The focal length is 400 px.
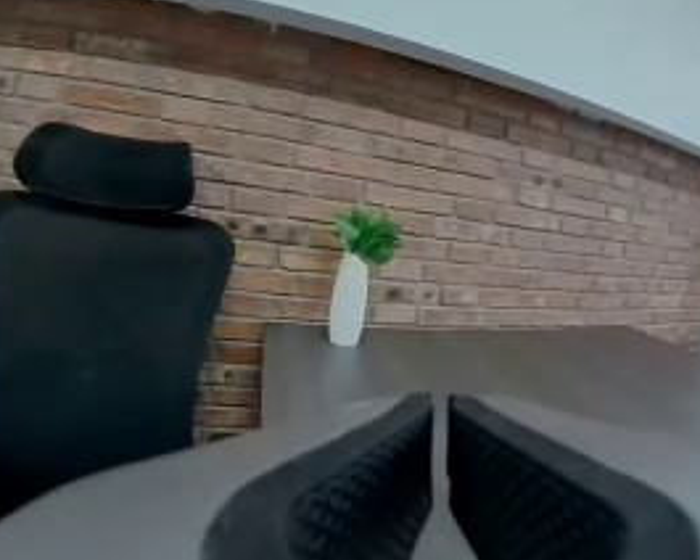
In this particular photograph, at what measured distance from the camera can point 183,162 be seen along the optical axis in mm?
755

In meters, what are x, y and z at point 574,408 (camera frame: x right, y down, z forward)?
(0.403, 0.255, 0.668)

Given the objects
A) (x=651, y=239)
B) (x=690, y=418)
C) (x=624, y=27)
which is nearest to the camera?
(x=690, y=418)

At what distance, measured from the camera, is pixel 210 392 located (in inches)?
39.18

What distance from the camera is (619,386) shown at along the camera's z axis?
2.447 ft

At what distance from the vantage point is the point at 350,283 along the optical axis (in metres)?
0.86

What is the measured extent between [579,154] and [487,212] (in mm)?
376

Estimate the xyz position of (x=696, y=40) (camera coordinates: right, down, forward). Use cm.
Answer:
(117.3, -79.1, 88.2)

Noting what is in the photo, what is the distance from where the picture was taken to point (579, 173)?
3.428 ft

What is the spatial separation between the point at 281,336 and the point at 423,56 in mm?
710

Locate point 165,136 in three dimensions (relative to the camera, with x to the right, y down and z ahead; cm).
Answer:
(-42.2, -30.4, 84.0)

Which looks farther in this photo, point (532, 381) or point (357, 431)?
point (532, 381)

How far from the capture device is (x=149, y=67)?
79.5cm

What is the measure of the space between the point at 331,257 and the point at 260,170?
263 mm

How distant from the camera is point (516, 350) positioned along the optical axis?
952 millimetres

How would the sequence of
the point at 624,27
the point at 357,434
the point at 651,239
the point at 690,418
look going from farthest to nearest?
the point at 651,239 → the point at 624,27 → the point at 690,418 → the point at 357,434

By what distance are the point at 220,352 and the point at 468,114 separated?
2.822 feet

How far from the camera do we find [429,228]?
39.25 inches

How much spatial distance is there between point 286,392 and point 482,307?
0.63 meters

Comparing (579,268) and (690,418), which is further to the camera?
(579,268)

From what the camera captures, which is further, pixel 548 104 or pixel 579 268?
pixel 579 268

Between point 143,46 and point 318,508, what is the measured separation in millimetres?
1010

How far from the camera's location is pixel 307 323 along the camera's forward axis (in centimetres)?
99.5
